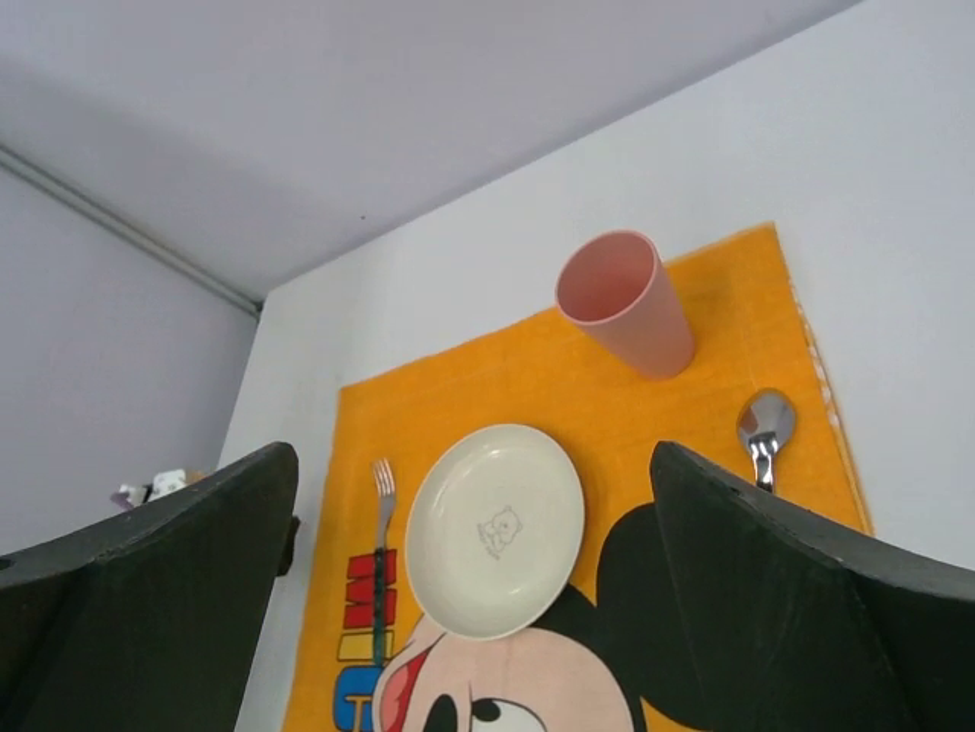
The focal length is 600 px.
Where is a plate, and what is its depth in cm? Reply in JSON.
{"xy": [495, 525], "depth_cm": 57.2}
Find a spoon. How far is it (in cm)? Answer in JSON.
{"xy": [767, 420], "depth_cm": 46.5}
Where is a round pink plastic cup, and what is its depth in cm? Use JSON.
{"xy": [614, 290], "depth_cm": 52.4}
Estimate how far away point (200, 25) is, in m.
0.680
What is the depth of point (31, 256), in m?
0.855
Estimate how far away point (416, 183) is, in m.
0.871
